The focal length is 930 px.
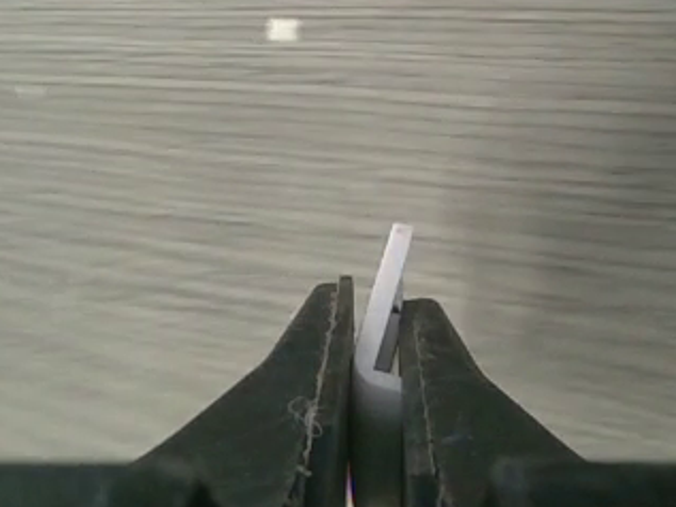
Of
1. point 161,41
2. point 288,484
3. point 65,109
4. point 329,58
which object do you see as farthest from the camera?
point 65,109

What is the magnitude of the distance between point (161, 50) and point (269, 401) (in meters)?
0.135

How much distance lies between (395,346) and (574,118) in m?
0.066

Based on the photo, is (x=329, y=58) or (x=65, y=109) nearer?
(x=329, y=58)

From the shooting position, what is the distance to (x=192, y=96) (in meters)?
0.212

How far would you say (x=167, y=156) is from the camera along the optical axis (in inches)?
8.66

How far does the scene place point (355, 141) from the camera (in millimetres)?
192

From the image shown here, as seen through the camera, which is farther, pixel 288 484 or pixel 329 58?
pixel 329 58

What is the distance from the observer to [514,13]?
6.58 inches

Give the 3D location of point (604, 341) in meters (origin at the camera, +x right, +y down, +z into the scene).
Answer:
(0.050, 0.017, 0.172)

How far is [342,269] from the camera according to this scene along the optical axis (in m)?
0.200

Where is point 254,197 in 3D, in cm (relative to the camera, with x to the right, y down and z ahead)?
(-1.8, -1.3, 20.9)

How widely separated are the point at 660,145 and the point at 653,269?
0.023 metres

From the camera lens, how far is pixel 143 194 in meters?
0.226

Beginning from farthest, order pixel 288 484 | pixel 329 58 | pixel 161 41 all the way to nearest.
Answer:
pixel 161 41 > pixel 329 58 > pixel 288 484

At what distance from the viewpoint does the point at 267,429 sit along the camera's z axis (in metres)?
0.090

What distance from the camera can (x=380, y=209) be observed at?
19.2 cm

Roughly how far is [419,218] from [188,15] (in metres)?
0.071

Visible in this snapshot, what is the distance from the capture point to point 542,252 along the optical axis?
175 millimetres

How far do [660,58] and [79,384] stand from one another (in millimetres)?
174

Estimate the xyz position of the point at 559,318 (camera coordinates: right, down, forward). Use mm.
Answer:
(43, 12, 176)

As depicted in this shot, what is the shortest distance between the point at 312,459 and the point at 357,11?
11.8cm
